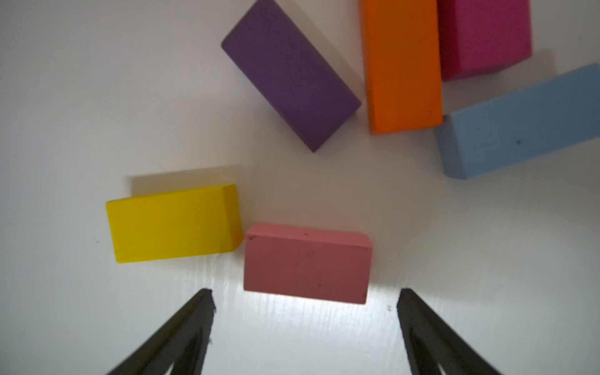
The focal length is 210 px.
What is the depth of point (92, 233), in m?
0.116
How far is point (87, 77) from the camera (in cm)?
10.8
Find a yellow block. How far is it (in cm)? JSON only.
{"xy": [172, 223], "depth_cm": 10.0}
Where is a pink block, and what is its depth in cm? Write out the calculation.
Position in the image: (306, 263)
Endpoints: (244, 256), (370, 269)
Span in pixels = √((370 - 244)² + (269 - 256)²) = 127 px
Physical span ≈ 6.0 cm
Depth = focal length × physical span / span in pixels = 210 × 6.0 / 127 = 9.9 cm
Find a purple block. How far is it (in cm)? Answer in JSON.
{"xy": [290, 72], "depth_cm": 9.1}
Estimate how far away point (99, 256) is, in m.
0.117
